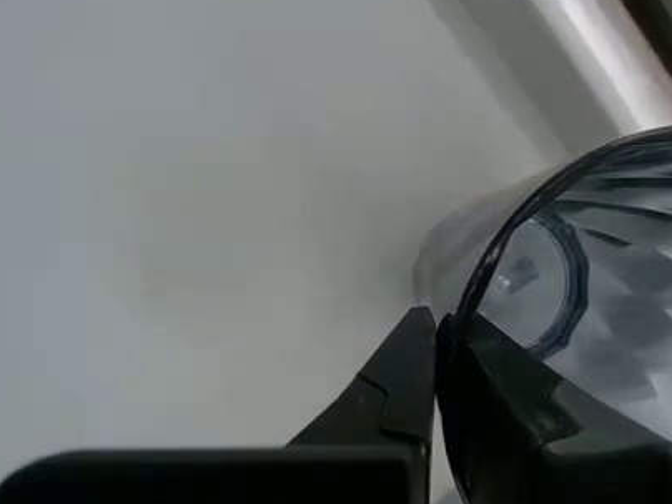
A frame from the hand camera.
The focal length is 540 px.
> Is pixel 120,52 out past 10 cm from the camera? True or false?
true
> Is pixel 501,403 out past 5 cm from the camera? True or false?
true
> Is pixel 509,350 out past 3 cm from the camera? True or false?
true
